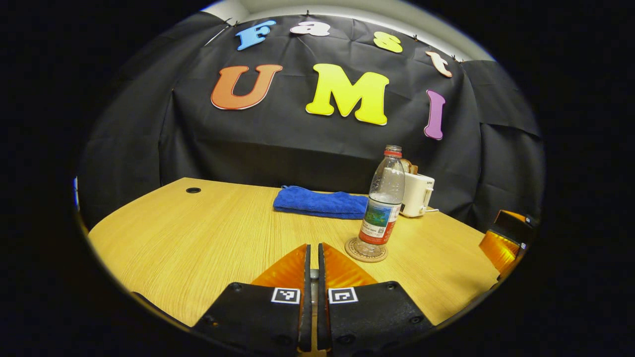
### Estimate, in the real 3D scene, the distance from the wooden worktop @ (198, 233) to the folded blue cloth @ (320, 202). Measure in m. A rough figure will do.
0.33 m

### Verify: the folded blue cloth @ (320, 202) has smaller depth from the camera than the wooden worktop @ (198, 233).
no

### Calculate the distance from the point at (190, 131) to the round coaster @ (366, 258). Measure in m. A rough figure will do.
0.79 m

### Okay, the round coaster @ (366, 258) versus the point at (387, 94): which one's closer to the camera?
the round coaster @ (366, 258)

### I want to know how far the point at (190, 131) is from the camera. Measure in m. A rough figure will do.
0.50 m

### When you look at this picture and think about how far things are from the camera, which would you say is nearer, the point at (250, 227) or the point at (331, 88)?
the point at (250, 227)

### Could you estimate how far the point at (300, 113) is from the camera, in m? A rough figure will do.
0.56 m

### Estimate how far the point at (441, 138) lies from the point at (300, 113) in the physical scene. Measure in m. A rough figure will do.
0.72 m

